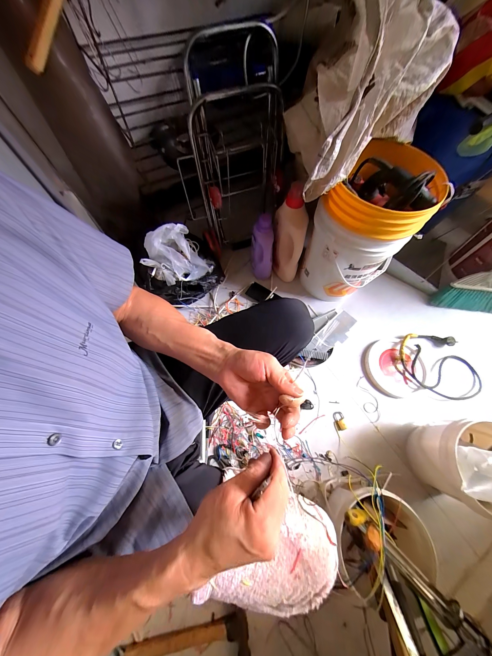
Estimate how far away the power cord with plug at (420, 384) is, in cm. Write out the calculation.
Endpoints: (396, 368), (474, 368)
Actual span ≈ 30.0 cm
Apparent span = 474 - 396 = 78 px
Focal length ≈ 220 px
Distance = focal length × actual span / apparent span = 220 × 30.0 / 78 = 84.6 cm
